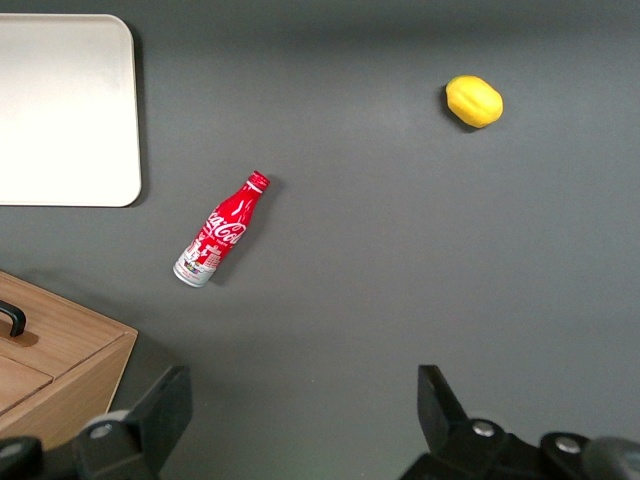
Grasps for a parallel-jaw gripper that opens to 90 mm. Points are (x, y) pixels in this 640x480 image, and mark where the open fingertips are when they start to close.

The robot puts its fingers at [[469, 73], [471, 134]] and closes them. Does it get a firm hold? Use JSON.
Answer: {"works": true}

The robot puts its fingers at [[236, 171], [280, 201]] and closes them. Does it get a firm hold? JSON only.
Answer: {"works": false, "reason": "off_balance"}

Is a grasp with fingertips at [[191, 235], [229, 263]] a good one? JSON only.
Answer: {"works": true}

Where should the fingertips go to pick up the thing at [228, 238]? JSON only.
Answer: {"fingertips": [[207, 213], [245, 243]]}

